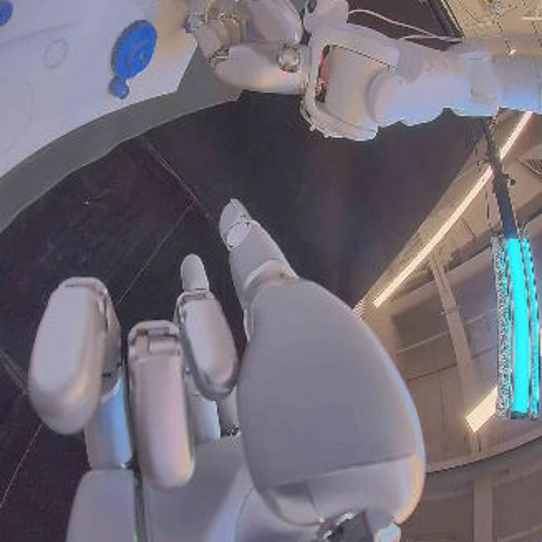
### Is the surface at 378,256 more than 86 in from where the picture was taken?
No

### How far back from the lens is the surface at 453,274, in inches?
95.8

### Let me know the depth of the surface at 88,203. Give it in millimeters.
697

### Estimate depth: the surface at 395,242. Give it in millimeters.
1322

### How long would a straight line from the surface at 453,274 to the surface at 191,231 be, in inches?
123.5

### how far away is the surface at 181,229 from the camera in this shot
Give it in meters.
0.938

